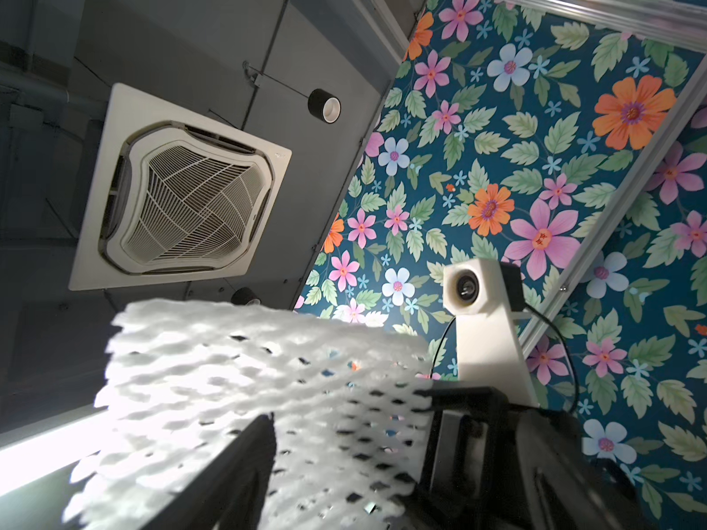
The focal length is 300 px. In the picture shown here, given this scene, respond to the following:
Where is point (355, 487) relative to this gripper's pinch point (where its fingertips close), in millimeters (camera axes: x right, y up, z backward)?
(-11, -37, -30)

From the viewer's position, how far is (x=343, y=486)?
0.124 metres

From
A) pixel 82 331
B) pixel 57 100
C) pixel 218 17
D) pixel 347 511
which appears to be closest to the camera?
pixel 347 511

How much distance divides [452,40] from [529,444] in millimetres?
750

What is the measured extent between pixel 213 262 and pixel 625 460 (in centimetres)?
184.0

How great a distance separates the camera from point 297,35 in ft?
6.403

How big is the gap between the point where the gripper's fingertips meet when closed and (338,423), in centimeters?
3.9

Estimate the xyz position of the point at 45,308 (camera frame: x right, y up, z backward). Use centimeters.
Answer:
(-156.7, -20.4, -174.8)

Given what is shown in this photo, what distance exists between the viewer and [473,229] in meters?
0.613

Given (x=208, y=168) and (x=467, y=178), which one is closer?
(x=467, y=178)

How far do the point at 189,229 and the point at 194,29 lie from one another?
0.950m

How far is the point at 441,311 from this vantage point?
2.164 feet

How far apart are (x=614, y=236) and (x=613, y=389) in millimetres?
266

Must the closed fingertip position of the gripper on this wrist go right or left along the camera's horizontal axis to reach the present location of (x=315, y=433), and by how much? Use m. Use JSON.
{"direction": "left", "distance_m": 0.027}

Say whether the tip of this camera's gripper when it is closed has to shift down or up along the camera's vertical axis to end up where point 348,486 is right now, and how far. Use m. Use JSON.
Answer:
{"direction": "down", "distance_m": 0.036}

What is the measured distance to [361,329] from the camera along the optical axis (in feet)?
0.436

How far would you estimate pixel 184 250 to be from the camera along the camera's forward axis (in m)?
1.624

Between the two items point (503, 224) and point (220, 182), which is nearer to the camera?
point (503, 224)

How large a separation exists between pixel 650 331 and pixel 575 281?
153 millimetres

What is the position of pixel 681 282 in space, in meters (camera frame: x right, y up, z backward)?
(0.560, -0.029, -0.441)

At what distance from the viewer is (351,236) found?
772 millimetres

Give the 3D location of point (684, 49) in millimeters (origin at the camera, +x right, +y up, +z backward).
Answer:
(545, 333, -416)

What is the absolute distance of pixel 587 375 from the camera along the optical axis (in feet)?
1.712

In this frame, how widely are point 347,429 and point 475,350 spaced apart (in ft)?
0.325

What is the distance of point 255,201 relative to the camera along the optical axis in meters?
1.681

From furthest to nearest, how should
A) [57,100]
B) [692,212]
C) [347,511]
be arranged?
[57,100], [692,212], [347,511]

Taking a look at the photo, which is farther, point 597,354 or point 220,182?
point 220,182
